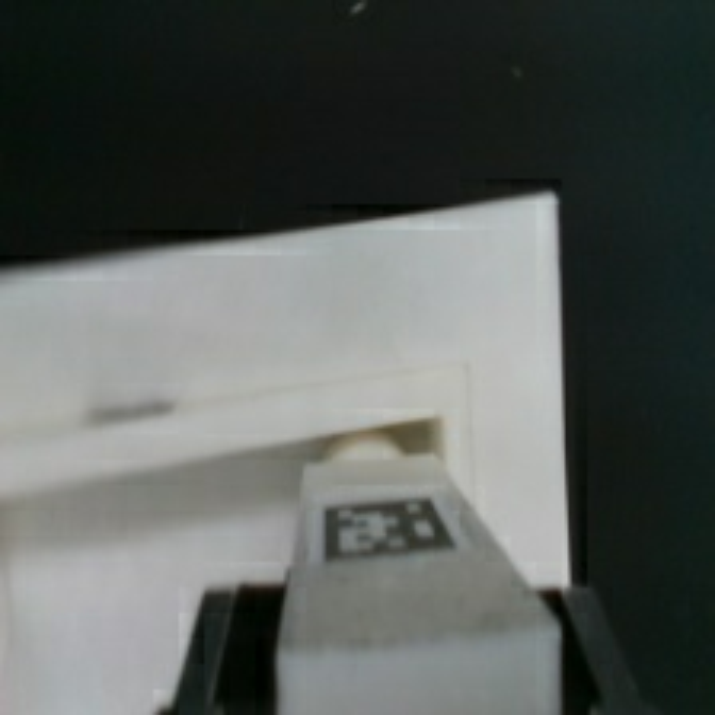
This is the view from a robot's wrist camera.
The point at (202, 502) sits 15 cm from the camera.
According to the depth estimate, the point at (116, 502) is 15 cm from the camera.
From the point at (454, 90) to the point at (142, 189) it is 9 cm.
